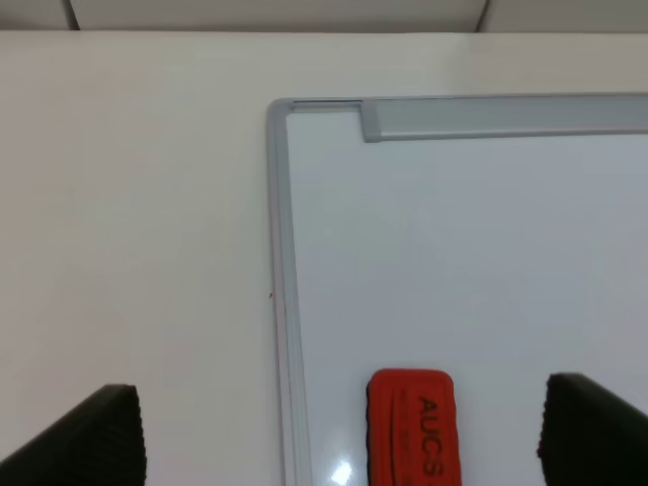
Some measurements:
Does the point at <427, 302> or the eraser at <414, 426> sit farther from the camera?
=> point at <427, 302>
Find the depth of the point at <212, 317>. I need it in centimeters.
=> 39.3
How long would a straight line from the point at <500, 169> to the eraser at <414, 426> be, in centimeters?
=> 21.7
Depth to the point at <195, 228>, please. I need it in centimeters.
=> 42.3
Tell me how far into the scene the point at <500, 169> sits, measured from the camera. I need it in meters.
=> 0.465
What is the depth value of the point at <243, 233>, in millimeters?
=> 425
